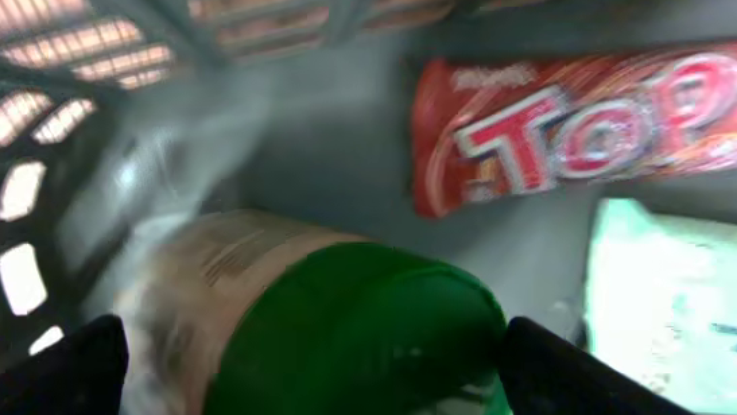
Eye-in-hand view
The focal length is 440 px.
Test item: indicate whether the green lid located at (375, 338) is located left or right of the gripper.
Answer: Right.
